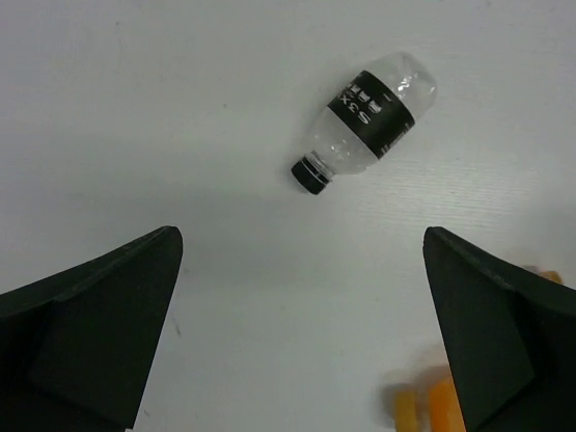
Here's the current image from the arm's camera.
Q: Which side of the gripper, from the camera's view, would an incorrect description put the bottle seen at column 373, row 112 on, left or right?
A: left
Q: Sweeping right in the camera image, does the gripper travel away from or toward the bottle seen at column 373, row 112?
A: toward
